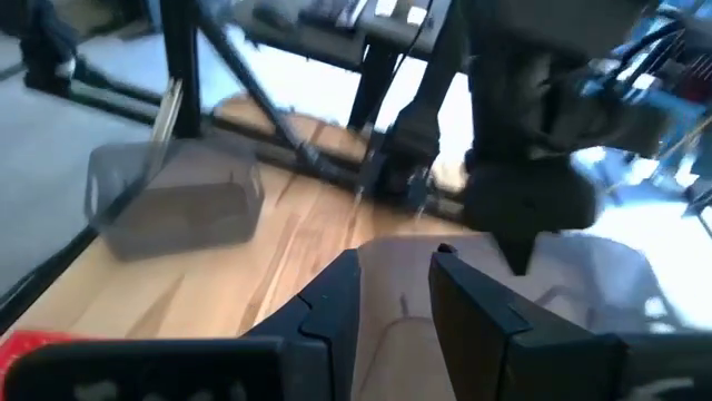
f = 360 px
> For my depth test, please say which of the point at (x=121, y=100) and the point at (x=122, y=185) is the farther object. Answer in JSON.
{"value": "point at (x=121, y=100)"}
> Measure how much further back the point at (x=660, y=184) is relative to the point at (x=157, y=247). (Unit: millimetres) Roughly is fine. Answer in JSON.
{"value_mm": 2349}
> Which sits closer to the camera, the point at (x=154, y=238) or the point at (x=338, y=313), in this frame? Answer in JSON.
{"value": "point at (x=338, y=313)"}
> What's the range from the camera to the point at (x=352, y=75)? (Unit: millimetres) Roughly is fine. Answer in JSON.
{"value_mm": 899}
> Checking: how far is the point at (x=352, y=75) from the point at (x=154, y=238)? (Unit: millimetres) Roughly is fine. Answer in JSON.
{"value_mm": 631}
> In the actual world, the point at (x=338, y=313) is how far from the point at (x=121, y=100)? (Unit: millimetres) Roughly is fine. Answer in JSON.
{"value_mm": 701}
